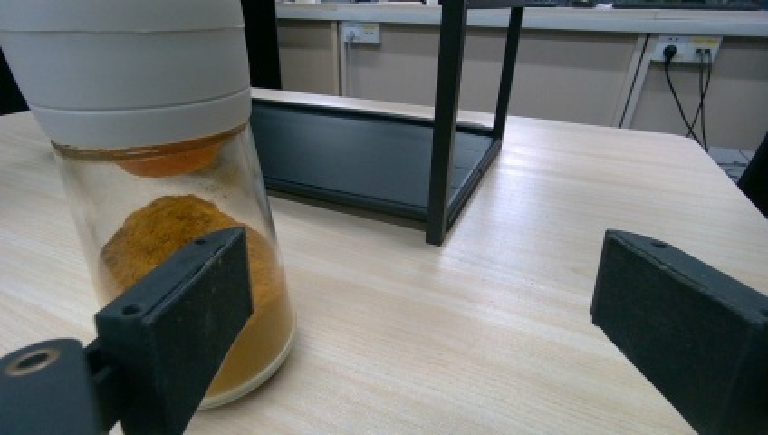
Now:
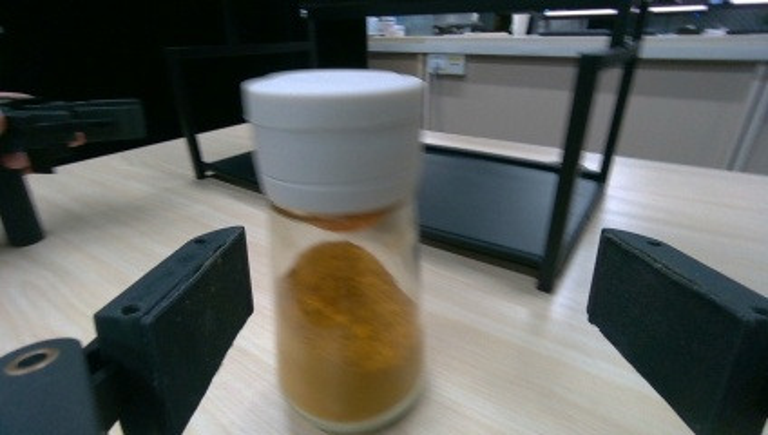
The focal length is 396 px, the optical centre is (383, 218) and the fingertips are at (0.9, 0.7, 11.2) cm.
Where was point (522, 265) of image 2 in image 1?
[411, 219]
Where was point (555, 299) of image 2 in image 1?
[443, 251]
